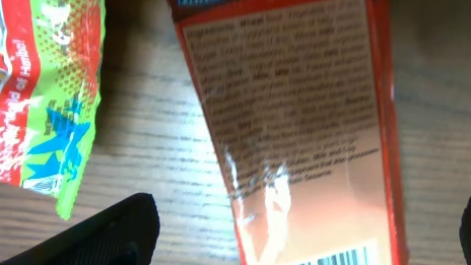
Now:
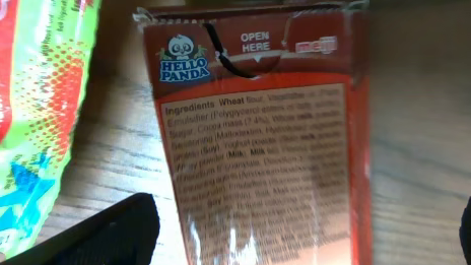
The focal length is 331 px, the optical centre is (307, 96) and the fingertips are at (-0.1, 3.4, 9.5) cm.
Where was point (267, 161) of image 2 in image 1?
[292, 81]
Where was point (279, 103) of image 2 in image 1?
[300, 19]
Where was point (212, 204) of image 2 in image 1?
[243, 127]
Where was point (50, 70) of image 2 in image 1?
[68, 11]
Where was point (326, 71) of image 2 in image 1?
out of view
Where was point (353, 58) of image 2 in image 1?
out of view
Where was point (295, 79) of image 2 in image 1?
out of view
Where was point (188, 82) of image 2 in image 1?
[206, 4]
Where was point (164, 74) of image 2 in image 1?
out of view
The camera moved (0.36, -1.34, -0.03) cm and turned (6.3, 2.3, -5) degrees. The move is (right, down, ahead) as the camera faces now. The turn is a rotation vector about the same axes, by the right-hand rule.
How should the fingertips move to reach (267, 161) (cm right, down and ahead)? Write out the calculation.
In image 1: (292, 81)
Lens distortion: small
Without the rotation = (292, 81) rotated by (-6.3, -2.3, 5) degrees = (278, 116)
Shift in y = 116 - 161 = -45 px
Pixels from centre = 116 - 96 = 20 px
Depth = (focal length * move down - pixels from centre * move ahead) / shift = (331 * (-1.34) - 20 * (-0.03)) / (-45) = (-443.54 - (-0.6)) / (-45) = -442.94 / (-45) = 9.8 cm
Right of the camera = (x - centre x) * depth / focal length = (267 - 307) * 9.8 / 331 = -1.2 cm
Down from the camera = (y - centre y) * depth / focal length = (161 - 96) * 9.8 / 331 = 1.9 cm
From the fingertips = (right, down, depth) - fingertips = (-1.2, 1.9, 9.8) - (-0.1, 3.4, 9.5) = (-1.1, -1.5, 0.3) cm
Between the fingers? maybe
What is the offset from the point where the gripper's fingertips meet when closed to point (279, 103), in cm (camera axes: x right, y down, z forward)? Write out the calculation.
In image 1: (300, 19)
Lens distortion: small
Without the rotation = (300, 19) rotated by (-6.3, -2.3, 5) degrees = (292, 56)
Shift in y = 56 - 103 = -47 px
Pixels from centre = 56 - 96 = -40 px
Depth = (focal length * move down - pixels from centre * move ahead) / shift = (331 * (-1.34) - (-40) * (-0.03)) / (-47) = (-443.54 - 1.2) / (-47) = -444.74 / (-47) = 9.5 cm
Right of the camera = (x - centre x) * depth / focal length = (279 - 307) * 9.5 / 331 = -0.8 cm
Down from the camera = (y - centre y) * depth / focal length = (103 - 96) * 9.5 / 331 = 0.2 cm
From the fingertips = (right, down, depth) - fingertips = (-0.8, 0.2, 9.5) - (-0.1, 3.4, 9.5) = (-0.7, -3.2, 0.0) cm
Between the fingers? no
